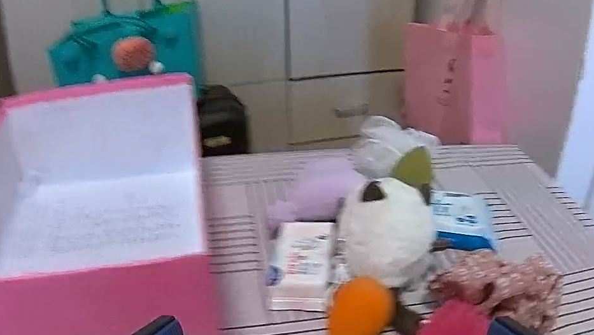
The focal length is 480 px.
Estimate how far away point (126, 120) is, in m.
0.441
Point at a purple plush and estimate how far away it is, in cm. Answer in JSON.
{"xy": [318, 193], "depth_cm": 41.2}
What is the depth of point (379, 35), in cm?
121.2
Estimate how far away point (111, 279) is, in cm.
20.6
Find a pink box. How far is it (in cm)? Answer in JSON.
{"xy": [60, 231], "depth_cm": 39.8}
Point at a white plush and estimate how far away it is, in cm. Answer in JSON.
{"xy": [389, 233], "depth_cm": 33.2}
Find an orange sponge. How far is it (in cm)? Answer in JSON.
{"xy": [364, 305], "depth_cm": 30.4}
